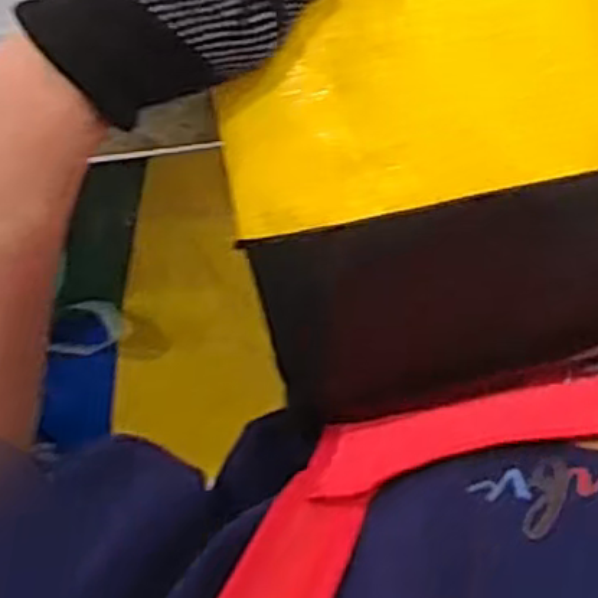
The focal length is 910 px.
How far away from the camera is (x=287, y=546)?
29.2cm

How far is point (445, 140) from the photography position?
347 mm

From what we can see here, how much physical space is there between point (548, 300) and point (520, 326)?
0.016 m

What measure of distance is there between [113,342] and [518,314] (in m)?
0.755

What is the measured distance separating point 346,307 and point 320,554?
0.359 feet

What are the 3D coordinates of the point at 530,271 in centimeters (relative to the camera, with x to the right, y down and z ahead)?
(9.2, -1.1, 35.5)

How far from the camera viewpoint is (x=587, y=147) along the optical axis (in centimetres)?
33.9

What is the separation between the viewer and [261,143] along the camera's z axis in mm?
357

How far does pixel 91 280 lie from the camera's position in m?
1.031

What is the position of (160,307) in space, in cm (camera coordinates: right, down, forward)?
(-15.0, 0.4, 106.0)

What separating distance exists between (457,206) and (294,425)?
4.78 inches

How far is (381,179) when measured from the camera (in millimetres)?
352

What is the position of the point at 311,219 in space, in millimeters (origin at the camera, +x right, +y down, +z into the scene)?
(6, -31, 356)

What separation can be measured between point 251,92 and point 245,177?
0.110 feet

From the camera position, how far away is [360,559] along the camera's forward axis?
29.0cm

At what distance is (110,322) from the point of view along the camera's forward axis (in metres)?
1.054

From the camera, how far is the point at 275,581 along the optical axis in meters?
0.283
